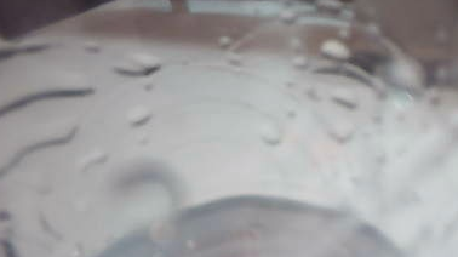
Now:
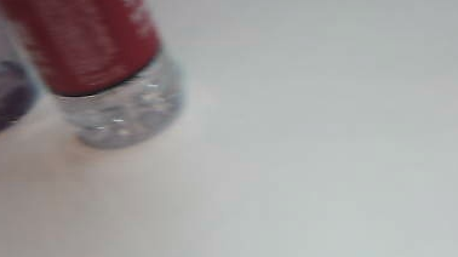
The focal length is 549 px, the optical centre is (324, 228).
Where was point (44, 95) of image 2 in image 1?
out of view
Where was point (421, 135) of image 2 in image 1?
out of view
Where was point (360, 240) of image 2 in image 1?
out of view
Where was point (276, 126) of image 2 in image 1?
out of view
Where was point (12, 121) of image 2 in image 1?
out of view
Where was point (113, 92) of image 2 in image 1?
out of view
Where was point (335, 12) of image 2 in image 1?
out of view
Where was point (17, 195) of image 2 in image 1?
out of view
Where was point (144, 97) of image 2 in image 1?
out of view
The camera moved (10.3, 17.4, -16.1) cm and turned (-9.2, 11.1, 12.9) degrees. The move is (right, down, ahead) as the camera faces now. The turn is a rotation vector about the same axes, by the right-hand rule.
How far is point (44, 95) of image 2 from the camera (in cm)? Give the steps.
Match in image 1: out of view, so can't triangulate
Depth by eye ≈ 35.2 cm
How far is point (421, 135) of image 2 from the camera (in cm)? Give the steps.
Match in image 1: out of view, so can't triangulate
Depth by eye ≈ 25.9 cm
